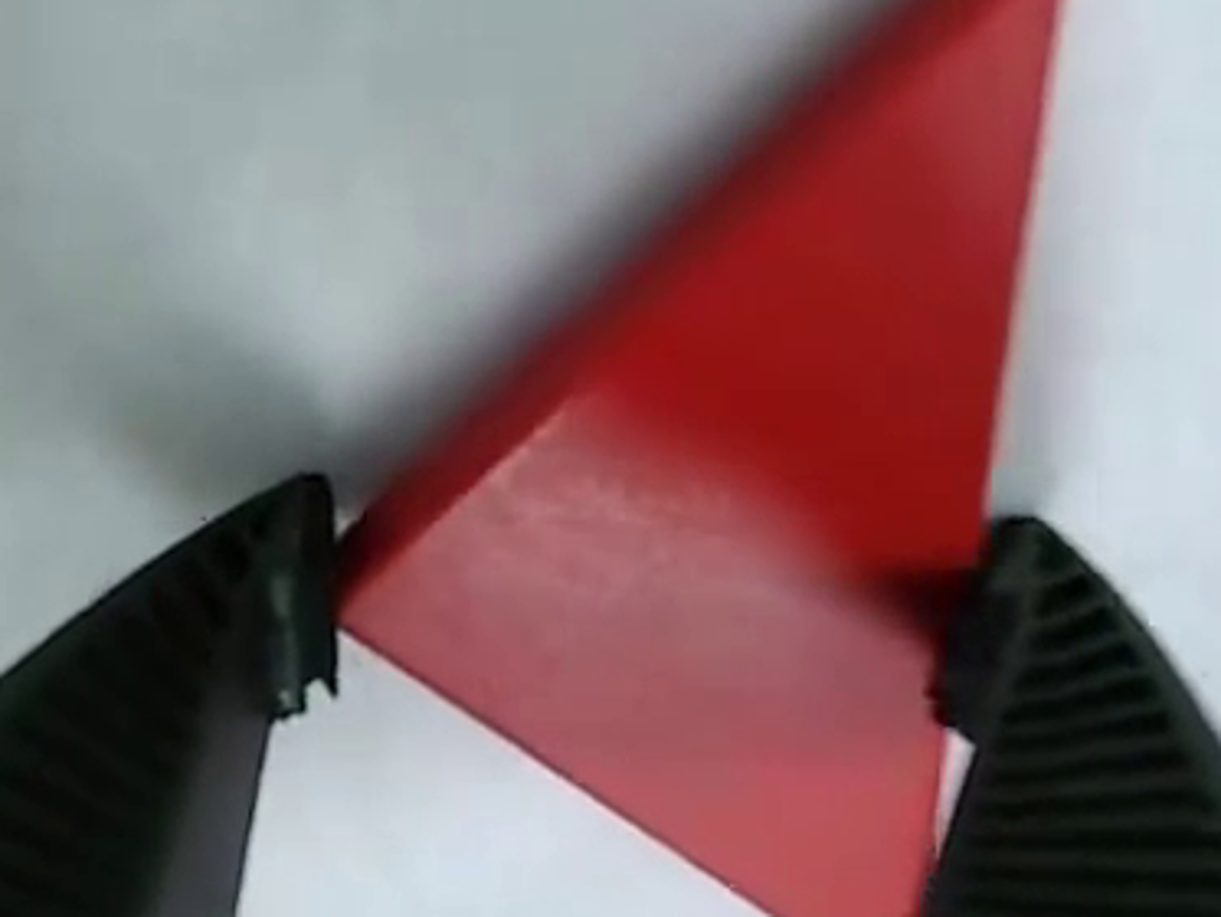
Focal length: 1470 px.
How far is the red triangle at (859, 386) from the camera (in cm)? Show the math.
True size ≈ 6.9 cm
Endpoints: (588, 791), (1039, 120)
Apparent size = sqrt((1039 - 588)^2 + (791 - 120)^2) = 808 px
Distance from the camera = focal length * true size / apparent size = 1470 * 6.9 / 808 = 12.6 cm
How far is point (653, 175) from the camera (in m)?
0.109
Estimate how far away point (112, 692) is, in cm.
10.0
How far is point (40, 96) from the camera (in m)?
0.107
